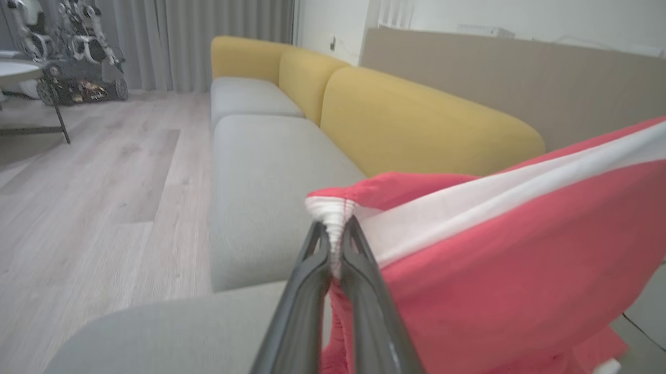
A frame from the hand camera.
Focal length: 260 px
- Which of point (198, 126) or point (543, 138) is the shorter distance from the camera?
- point (543, 138)
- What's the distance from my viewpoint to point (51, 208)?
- 41.9 in
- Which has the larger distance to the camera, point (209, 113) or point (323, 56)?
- point (209, 113)
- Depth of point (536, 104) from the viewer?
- 30.3 in
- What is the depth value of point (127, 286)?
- 31.8 in
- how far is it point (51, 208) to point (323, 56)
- 66.9 in
